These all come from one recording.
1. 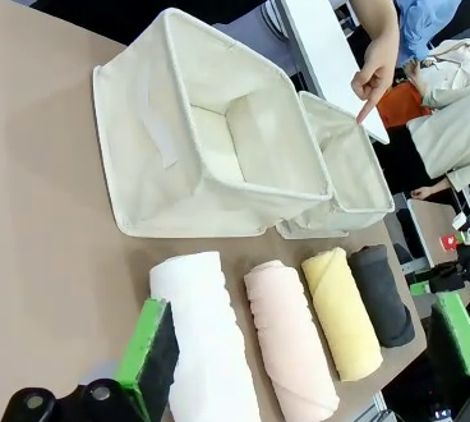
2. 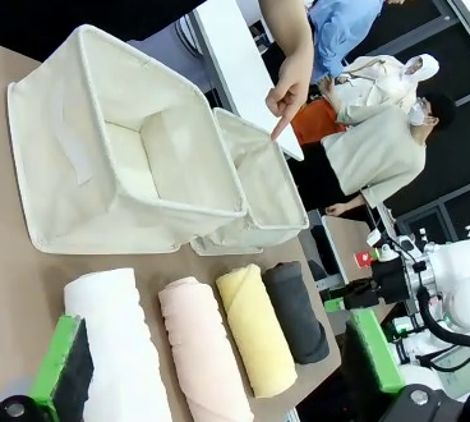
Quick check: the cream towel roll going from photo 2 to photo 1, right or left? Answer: right
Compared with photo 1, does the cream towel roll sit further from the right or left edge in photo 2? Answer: right
